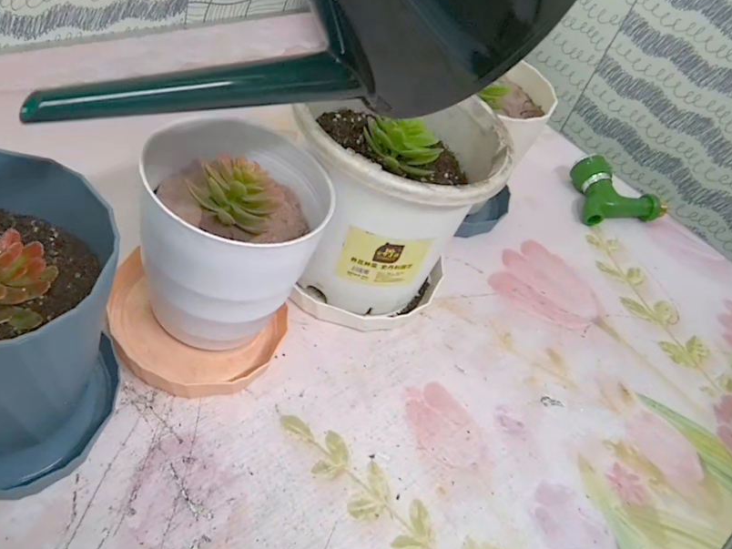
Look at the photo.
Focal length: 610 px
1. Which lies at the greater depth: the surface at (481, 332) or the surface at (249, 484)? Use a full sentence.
Of the surface at (481, 332) and the surface at (249, 484), the one with the larger depth is the surface at (481, 332).
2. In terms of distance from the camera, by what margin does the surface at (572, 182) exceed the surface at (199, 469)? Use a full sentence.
From the camera, the surface at (572, 182) is more distant than the surface at (199, 469) by 38.0 cm.
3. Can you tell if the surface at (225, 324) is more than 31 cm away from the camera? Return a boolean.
true
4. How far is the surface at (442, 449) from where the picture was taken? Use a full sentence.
The surface at (442, 449) appears at a camera distance of 45.4 cm.
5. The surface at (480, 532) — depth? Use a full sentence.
The camera is separated from the surface at (480, 532) by 42.4 cm.
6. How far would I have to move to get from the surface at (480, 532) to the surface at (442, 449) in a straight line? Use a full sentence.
The straight-line distance between the surface at (480, 532) and the surface at (442, 449) is 5.5 cm.
